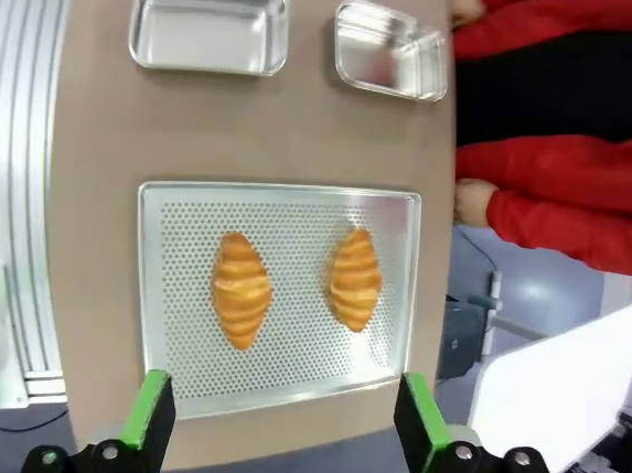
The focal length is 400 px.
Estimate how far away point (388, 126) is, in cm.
56.0
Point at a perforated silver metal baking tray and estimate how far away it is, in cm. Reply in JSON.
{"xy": [303, 356], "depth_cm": 56.5}
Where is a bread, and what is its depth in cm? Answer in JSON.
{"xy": [243, 291], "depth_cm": 46.6}
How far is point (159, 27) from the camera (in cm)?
41.9
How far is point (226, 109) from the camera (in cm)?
47.2
